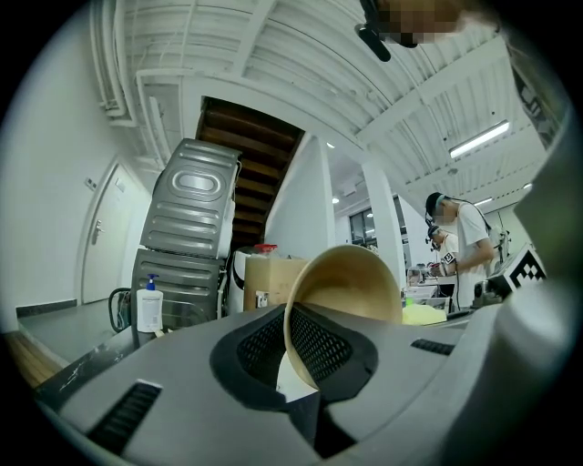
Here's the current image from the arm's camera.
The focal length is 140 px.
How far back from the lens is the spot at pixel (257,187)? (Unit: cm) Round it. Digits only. 186
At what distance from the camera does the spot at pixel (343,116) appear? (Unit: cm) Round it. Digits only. 134
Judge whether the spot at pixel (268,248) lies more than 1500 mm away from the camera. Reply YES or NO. NO
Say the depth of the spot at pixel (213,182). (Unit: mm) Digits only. 798
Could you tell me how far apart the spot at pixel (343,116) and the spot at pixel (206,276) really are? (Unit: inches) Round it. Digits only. 84
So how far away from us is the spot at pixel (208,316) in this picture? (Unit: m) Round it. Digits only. 0.62
